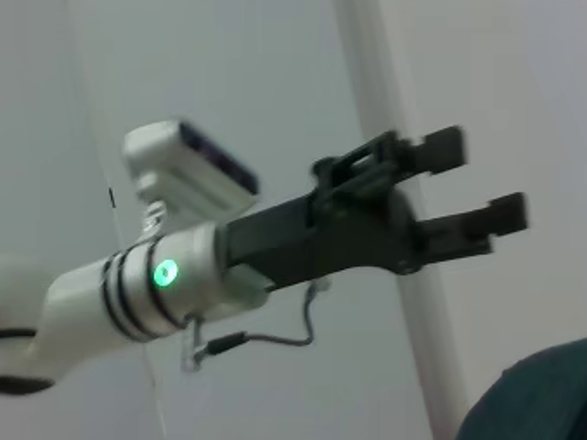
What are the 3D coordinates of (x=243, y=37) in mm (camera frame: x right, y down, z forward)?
(-78, -281, 1619)

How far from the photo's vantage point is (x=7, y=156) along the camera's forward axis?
5.310ft

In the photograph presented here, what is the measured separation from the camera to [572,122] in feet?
3.34

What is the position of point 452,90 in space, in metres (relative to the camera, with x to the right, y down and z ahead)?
(0.194, -0.158, 1.314)

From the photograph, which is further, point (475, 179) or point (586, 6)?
point (475, 179)

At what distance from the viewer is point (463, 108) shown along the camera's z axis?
1290 mm

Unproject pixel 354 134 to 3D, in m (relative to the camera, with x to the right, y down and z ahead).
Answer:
(0.091, -0.130, 1.609)

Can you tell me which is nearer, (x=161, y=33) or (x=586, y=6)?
(x=586, y=6)

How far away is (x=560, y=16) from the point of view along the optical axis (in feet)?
3.28

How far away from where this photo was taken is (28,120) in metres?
1.63

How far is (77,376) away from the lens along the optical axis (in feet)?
5.26

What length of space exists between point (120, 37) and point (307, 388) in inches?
24.38

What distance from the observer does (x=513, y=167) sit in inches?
46.31

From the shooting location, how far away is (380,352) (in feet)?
5.28

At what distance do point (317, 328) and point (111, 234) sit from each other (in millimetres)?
355

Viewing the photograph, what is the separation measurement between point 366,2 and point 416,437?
660mm

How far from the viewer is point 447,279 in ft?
4.89

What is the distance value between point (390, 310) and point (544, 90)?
61.4 centimetres

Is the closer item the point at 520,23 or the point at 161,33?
the point at 520,23

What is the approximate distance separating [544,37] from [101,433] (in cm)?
93.0

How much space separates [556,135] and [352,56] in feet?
1.98
